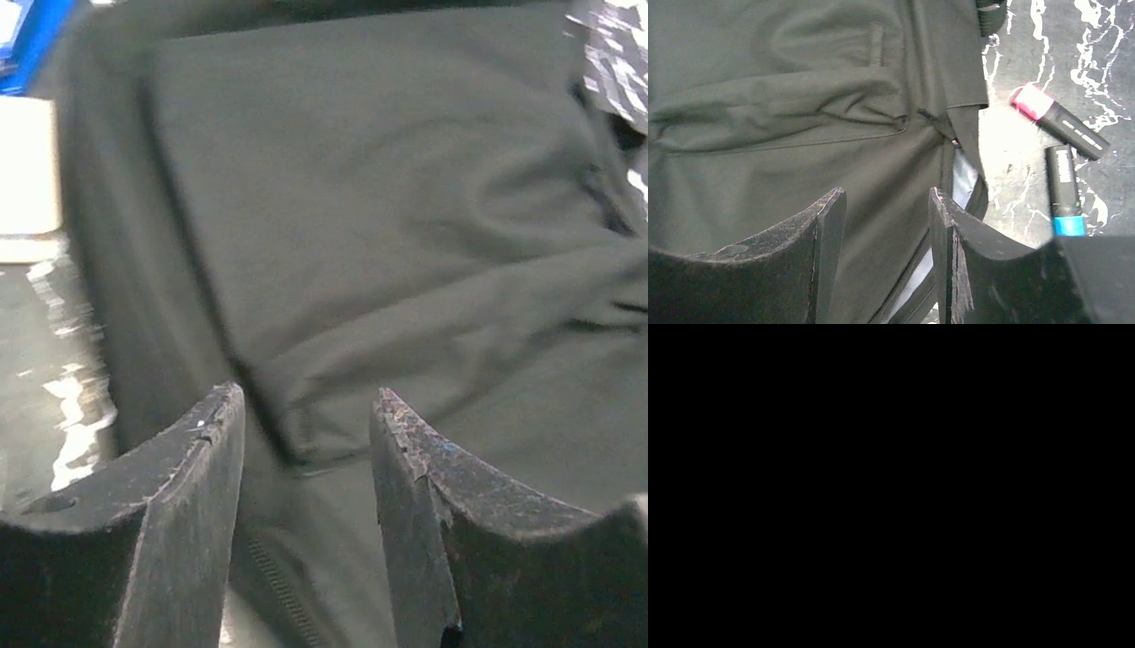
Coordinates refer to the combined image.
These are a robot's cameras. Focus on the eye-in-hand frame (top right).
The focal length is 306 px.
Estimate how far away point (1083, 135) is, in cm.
31.0
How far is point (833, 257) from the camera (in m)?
0.12
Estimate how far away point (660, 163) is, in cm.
27.5
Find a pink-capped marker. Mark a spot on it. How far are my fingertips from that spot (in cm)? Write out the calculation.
Where the fingertips would meet: pixel (885, 195), depth ≈ 14.9 cm
Pink-capped marker: pixel (1059, 121), depth ≈ 31.1 cm
Ahead = object depth - fingertip depth = 31.1 - 14.9 = 16.2 cm
Right of the fingertips ≈ 16.9 cm
Down from the fingertips ≈ -5.7 cm
Distance = √(ahead² + right² + down²) = √(16.2² + 16.9² + (-5.7)²) = 24.1 cm
